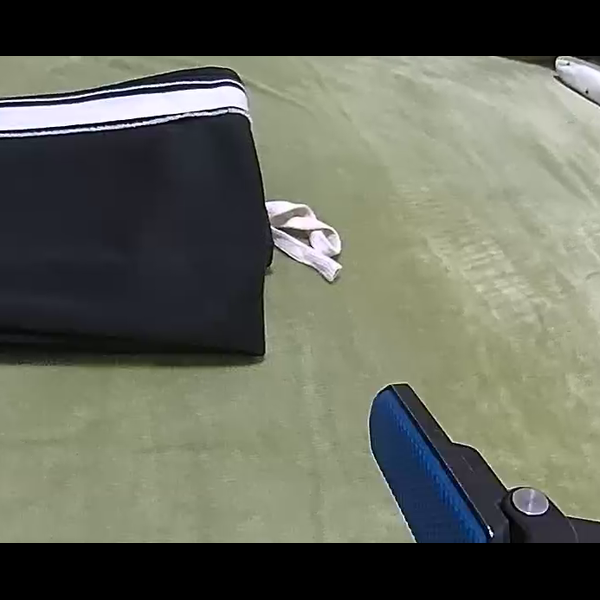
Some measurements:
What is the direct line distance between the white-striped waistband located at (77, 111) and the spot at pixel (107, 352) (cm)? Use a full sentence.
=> The estimated distance from the spot at pixel (107, 352) to the white-striped waistband located at (77, 111) is 22.0 cm.
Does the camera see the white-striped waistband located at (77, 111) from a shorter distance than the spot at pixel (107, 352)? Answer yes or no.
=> no
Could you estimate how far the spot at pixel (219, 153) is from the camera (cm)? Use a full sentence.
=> The scene depth at the spot at pixel (219, 153) is 37.6 cm.
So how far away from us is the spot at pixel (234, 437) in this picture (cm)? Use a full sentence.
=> The range from the camera to the spot at pixel (234, 437) is 29.7 cm.
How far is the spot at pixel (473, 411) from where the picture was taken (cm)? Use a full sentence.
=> From the viewpoint of this photo, the spot at pixel (473, 411) is 32.9 cm away.
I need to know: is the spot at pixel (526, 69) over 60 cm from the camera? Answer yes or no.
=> yes
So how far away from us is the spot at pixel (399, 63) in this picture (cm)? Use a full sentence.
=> The scene depth at the spot at pixel (399, 63) is 65.0 cm.
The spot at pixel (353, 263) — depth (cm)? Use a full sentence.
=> The spot at pixel (353, 263) lies at roughly 40.1 cm from the camera.
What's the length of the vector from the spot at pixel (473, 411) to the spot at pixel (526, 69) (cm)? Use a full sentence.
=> The vector from the spot at pixel (473, 411) to the spot at pixel (526, 69) has a length of 61.1 cm.
